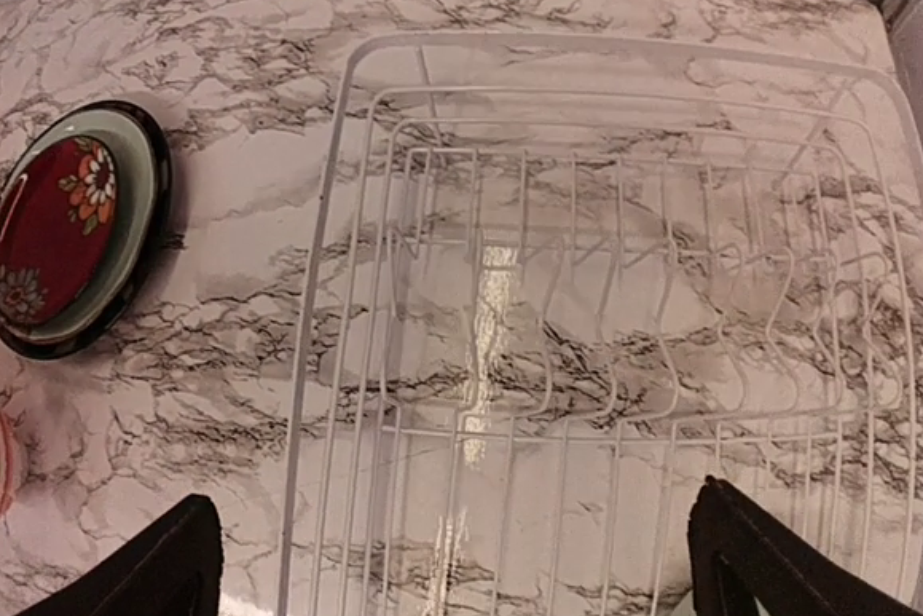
Q: Suppose the image were accidentally flipped left-to-right. On which side of centre would the red plate at x=53, y=221 then be, left or right?
A: Right.
Q: With the camera held level facing north, which way from centre lies the red plate at x=53, y=221, west or east?
A: West.
